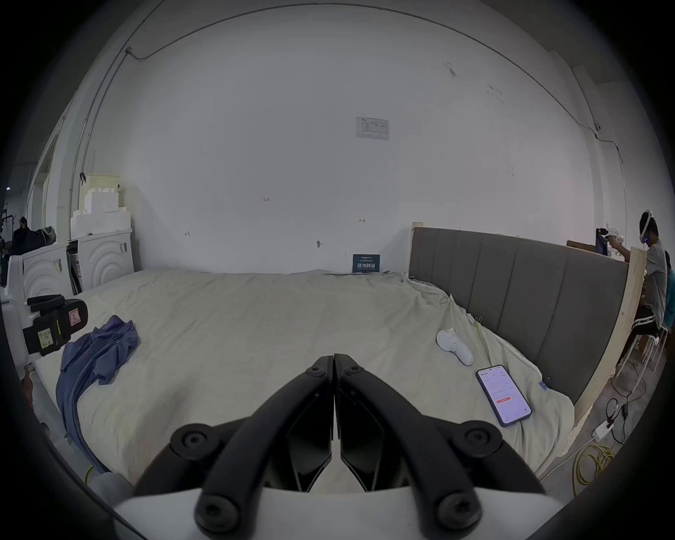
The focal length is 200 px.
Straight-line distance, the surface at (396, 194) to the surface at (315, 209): 522 mm.
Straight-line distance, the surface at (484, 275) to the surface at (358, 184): 917 mm.
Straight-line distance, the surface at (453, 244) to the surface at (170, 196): 1828 mm.
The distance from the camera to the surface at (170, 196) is 1097 mm.
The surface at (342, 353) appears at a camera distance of 456 mm.
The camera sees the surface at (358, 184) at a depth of 1171 mm.
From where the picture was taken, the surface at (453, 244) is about 708 mm away.
